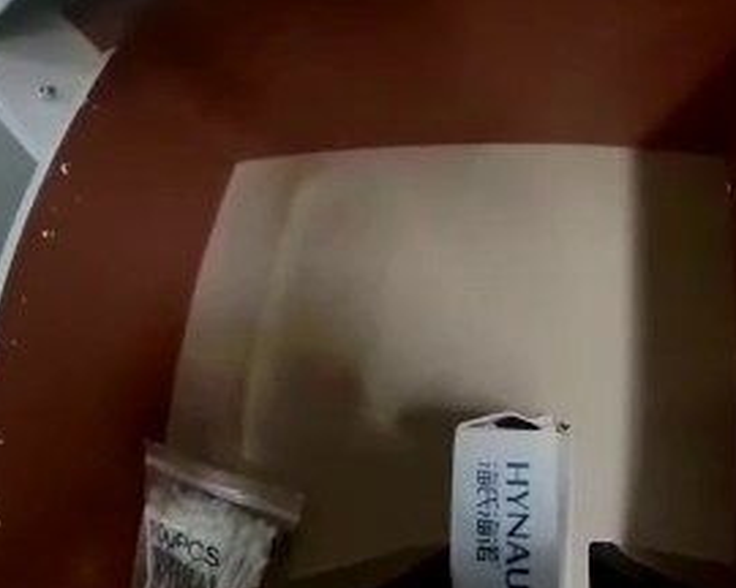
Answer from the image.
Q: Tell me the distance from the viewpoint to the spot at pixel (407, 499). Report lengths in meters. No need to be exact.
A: 0.15 m
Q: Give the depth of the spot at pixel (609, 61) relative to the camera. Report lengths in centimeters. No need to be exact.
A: 12 cm
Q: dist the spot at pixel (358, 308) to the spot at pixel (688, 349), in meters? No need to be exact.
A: 0.14 m
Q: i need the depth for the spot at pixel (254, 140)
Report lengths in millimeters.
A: 219 mm
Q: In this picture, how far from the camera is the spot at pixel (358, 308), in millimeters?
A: 183 mm
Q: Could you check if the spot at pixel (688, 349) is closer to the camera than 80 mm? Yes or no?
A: no
